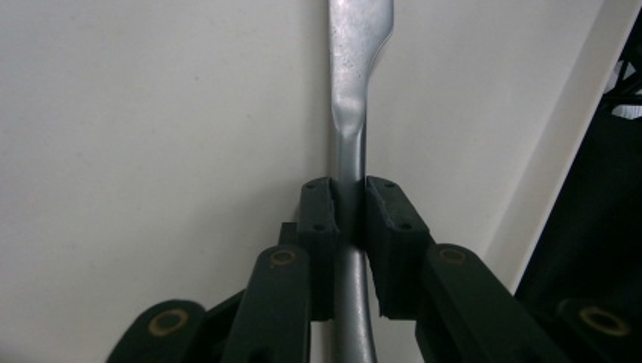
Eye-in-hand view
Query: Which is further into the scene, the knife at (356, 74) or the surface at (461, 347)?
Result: knife at (356, 74)
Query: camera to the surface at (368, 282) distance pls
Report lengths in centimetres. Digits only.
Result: 10.5
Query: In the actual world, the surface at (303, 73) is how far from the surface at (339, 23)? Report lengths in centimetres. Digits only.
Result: 2.2
